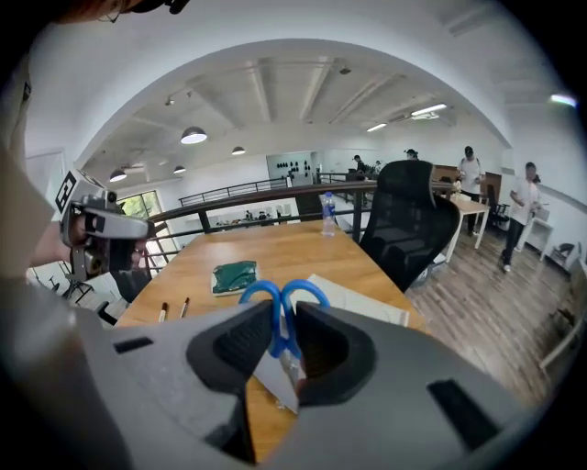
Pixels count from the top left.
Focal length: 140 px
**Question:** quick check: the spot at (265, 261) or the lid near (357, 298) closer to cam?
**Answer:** the lid near (357, 298)

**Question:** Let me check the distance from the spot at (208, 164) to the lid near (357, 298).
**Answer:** approximately 20.9 feet

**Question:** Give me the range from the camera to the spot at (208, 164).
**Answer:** approximately 15.9 feet

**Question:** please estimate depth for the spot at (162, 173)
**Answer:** approximately 14.4 feet

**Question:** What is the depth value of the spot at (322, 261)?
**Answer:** approximately 1.8 feet

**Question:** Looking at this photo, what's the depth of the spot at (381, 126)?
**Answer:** approximately 12.7 feet

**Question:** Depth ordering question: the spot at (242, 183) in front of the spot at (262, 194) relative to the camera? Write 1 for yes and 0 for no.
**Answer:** 0

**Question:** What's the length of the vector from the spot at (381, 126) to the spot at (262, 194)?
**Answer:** approximately 20.0 feet

